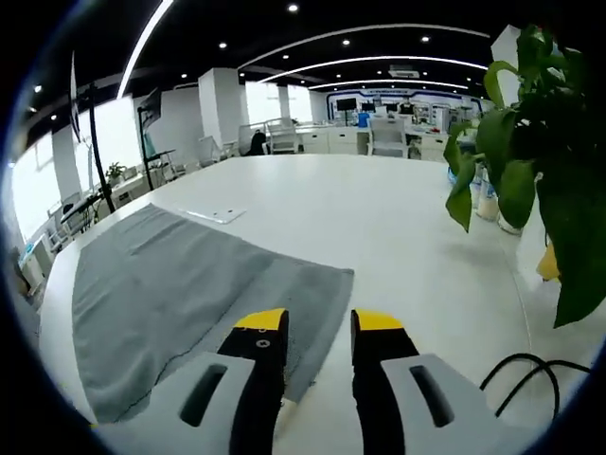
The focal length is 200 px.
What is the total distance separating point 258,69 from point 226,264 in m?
6.005

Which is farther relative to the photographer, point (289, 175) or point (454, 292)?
point (289, 175)

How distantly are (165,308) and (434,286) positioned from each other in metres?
0.290

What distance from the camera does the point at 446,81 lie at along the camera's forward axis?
13.634ft

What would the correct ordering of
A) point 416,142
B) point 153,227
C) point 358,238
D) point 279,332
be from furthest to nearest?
point 416,142
point 153,227
point 358,238
point 279,332

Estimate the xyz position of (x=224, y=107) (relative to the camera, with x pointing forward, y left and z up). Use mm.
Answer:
(3681, 2004, 2557)

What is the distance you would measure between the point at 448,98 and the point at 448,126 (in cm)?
441.9

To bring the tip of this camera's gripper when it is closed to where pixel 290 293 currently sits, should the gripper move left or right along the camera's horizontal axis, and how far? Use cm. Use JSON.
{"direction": "left", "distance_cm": 3.4}

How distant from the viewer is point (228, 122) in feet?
12.699

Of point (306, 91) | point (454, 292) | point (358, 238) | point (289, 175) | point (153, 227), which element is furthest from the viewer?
point (306, 91)

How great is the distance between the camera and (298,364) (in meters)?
0.121

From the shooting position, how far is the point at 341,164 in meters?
0.641

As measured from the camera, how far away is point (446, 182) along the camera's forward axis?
432 millimetres

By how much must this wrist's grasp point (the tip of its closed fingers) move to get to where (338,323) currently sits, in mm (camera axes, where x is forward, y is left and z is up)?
(25, -9, -31)

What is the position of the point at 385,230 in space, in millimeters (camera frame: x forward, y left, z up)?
(270, -101, -14)

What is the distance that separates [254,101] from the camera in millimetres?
4981

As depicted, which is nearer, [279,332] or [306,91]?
[279,332]

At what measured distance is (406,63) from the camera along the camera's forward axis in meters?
3.949

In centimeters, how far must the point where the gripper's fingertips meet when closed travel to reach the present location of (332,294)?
5.7

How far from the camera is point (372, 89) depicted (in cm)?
542.8

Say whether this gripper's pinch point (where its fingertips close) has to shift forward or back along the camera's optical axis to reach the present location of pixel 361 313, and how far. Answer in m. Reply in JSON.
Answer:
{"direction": "back", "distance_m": 0.028}

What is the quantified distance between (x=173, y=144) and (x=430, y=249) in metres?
5.244

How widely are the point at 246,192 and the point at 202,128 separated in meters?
5.212

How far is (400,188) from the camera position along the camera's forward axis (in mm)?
412

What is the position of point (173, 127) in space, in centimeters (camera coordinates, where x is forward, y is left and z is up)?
(355.6, 335.9, 224.3)

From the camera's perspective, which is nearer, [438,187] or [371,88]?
[438,187]

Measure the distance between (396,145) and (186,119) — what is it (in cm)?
476.4
